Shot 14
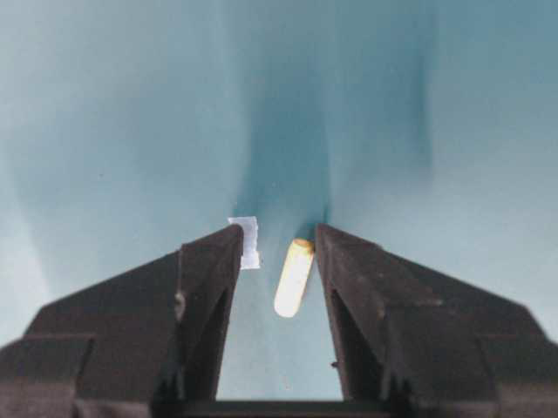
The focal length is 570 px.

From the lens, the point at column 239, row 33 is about 6 inches away.
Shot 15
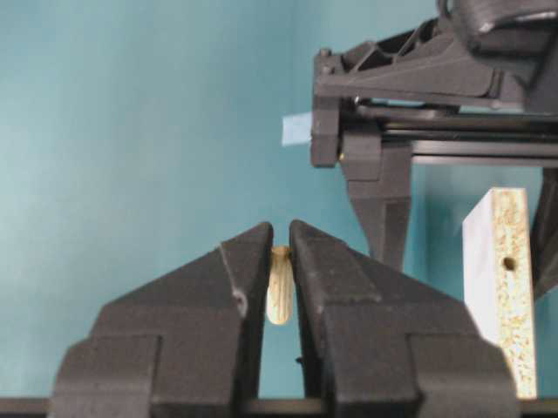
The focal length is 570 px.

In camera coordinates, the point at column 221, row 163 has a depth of 13 inches.
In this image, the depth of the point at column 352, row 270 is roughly 4 inches.
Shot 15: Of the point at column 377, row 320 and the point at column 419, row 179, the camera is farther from the point at column 419, row 179.
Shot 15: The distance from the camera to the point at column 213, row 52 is 13 inches.
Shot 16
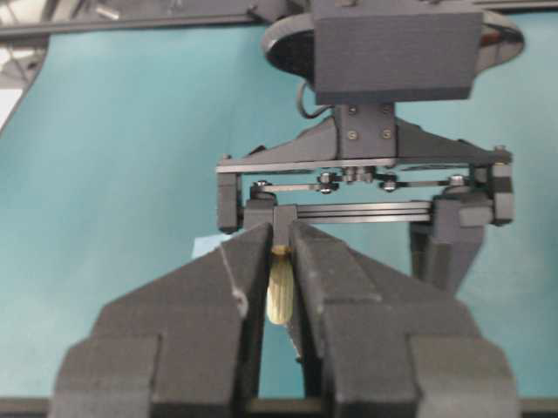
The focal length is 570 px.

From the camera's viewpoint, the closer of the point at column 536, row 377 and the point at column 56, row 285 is the point at column 536, row 377.
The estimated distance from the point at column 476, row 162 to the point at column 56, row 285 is 11 inches.
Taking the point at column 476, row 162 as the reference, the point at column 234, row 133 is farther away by 7 inches.
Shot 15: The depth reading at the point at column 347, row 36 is 13 inches.
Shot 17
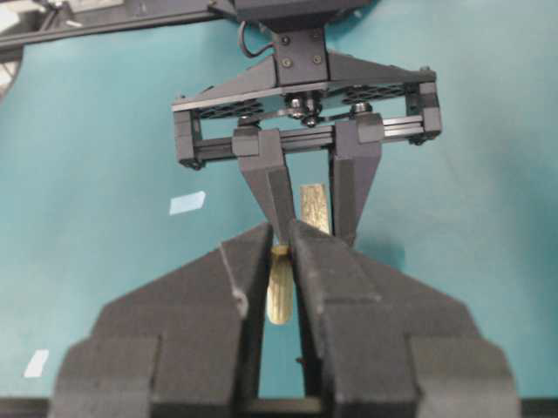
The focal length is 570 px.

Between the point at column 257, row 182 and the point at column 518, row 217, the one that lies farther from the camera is the point at column 518, row 217.
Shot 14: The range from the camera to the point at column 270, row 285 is 7 inches.
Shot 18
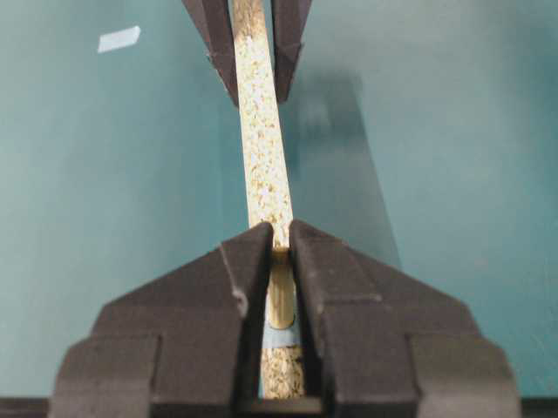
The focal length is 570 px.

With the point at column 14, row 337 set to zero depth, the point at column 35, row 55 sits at 5 inches.
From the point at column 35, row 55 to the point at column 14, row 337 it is 8 inches.
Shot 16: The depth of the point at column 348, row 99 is 8 inches.
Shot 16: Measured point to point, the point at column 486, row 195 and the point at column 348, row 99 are 4 inches apart.
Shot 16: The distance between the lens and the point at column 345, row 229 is 16 inches.
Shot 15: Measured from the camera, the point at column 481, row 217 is 10 inches away.
